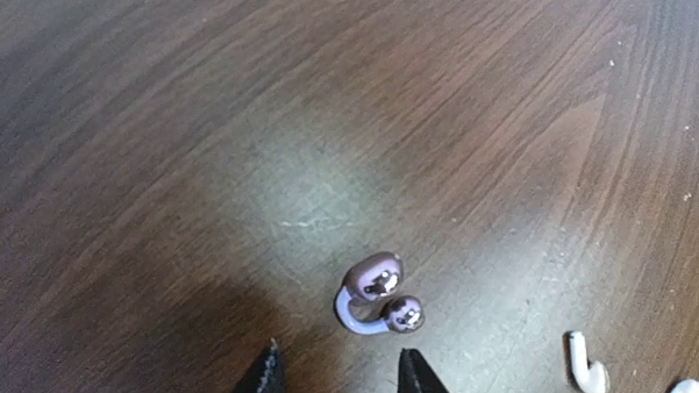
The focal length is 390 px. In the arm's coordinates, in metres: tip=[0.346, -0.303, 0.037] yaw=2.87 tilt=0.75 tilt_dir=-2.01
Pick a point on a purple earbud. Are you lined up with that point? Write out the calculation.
Purple earbud: pixel (376, 294)
Where the gripper would land if lowered vertically: (328, 351)
Gap right in the image ≈ 0.016 m
Gap up in the image ≈ 0.019 m
Image right, in the arm's axes = (cos(yaw), sin(yaw)) = (cos(2.87), sin(2.87)) = (-0.963, 0.268)
Image up, in the arm's axes = (-sin(yaw), cos(yaw)) = (-0.268, -0.963)
Move = gap right * image right + gap up * image up = 0.016 * (-0.963, 0.268) + 0.019 * (-0.268, -0.963) = (-0.021, -0.014) m
Target = tip + move = (0.346, -0.303) + (-0.021, -0.014) = (0.325, -0.317) m
Distance to move = sqrt((-0.021)^2 + (-0.014)^2) = 0.025 m
Lined up (within 0.02 m)? 0.025 >= 0.02, so no
